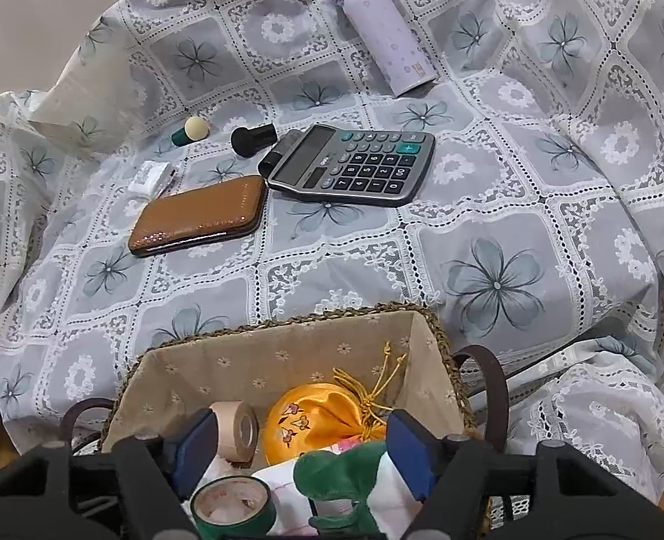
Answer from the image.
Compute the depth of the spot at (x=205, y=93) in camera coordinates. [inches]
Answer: 22.9 inches.
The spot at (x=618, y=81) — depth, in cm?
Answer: 28.5 centimetres.
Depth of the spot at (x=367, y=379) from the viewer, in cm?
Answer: 32.1 centimetres.
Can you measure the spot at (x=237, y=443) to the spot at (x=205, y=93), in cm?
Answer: 49.8 centimetres.
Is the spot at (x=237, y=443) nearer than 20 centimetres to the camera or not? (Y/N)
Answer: N.
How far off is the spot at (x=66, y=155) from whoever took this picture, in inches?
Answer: 23.8 inches.
